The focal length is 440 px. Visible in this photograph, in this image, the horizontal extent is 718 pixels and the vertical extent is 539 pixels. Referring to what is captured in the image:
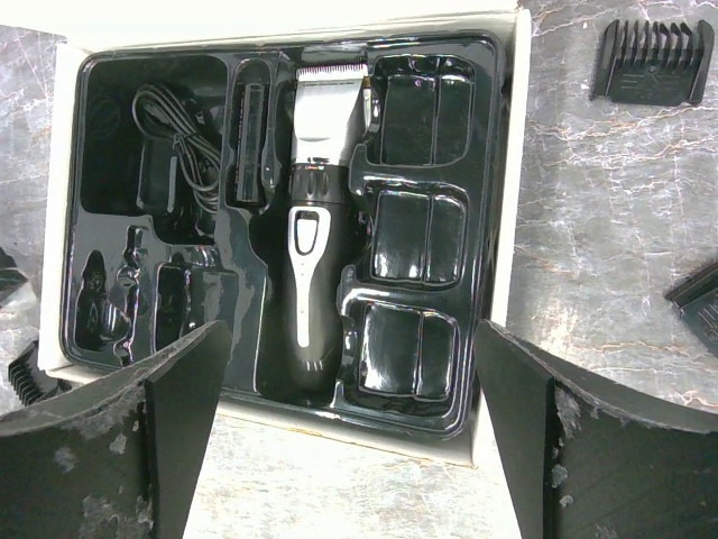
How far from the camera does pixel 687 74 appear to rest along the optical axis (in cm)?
21.7

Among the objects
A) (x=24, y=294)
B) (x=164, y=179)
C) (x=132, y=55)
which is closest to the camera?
(x=132, y=55)

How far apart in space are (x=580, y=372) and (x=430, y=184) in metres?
0.132

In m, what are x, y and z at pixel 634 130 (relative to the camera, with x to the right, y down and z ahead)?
(0.147, -0.074, 0.231)

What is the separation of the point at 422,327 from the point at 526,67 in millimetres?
126

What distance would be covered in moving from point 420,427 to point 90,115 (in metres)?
0.269

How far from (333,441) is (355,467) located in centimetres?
2.1

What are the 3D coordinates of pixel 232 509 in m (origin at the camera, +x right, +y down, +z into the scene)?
(-0.087, 0.167, 0.305)

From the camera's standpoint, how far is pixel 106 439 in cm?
7.7

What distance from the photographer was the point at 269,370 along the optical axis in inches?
9.57

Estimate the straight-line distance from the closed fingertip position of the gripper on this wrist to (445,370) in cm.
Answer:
7.8

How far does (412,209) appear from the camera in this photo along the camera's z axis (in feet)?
0.732

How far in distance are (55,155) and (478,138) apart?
0.252 meters

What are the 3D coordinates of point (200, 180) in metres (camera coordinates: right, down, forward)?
(-0.096, -0.055, 0.268)

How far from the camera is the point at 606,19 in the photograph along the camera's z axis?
0.768 ft

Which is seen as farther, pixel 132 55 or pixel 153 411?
pixel 132 55

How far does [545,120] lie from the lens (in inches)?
9.59

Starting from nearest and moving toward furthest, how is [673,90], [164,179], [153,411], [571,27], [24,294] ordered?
[153,411] → [673,90] → [571,27] → [164,179] → [24,294]

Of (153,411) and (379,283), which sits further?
(379,283)

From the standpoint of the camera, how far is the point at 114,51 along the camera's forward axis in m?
0.265

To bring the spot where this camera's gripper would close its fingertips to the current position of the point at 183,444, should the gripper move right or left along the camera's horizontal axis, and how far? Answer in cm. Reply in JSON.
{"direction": "left", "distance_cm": 4.2}

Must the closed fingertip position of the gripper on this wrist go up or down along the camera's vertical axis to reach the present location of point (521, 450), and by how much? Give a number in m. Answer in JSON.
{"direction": "down", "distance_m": 0.025}

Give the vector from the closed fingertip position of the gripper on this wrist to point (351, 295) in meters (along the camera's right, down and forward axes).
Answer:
(-0.001, -0.008, 0.074)

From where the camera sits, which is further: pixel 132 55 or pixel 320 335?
pixel 132 55

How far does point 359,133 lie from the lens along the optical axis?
0.233m

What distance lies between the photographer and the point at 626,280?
0.233 m

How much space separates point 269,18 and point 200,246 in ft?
0.422
